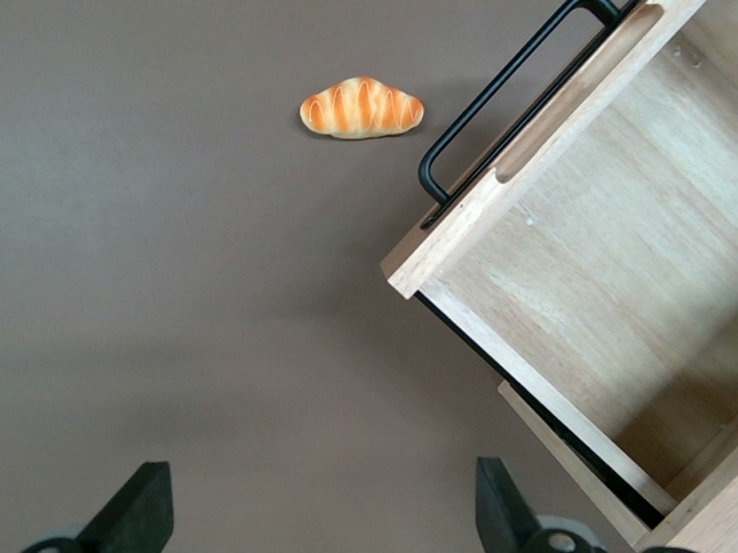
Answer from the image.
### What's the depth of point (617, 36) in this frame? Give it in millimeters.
309

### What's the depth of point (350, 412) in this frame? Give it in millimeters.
618

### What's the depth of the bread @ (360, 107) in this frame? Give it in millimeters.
567

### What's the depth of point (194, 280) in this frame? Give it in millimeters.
602

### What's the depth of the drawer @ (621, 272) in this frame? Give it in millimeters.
406

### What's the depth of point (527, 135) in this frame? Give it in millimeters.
308

